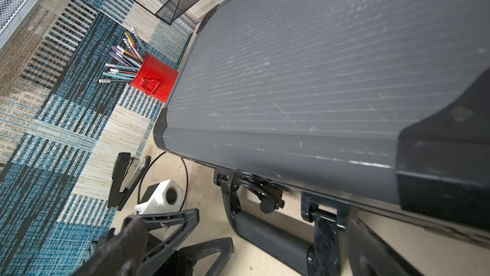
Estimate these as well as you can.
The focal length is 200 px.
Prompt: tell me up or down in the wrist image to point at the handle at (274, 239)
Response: down

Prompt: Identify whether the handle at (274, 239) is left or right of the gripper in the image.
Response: right

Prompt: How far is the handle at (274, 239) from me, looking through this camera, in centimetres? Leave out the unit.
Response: 19.0

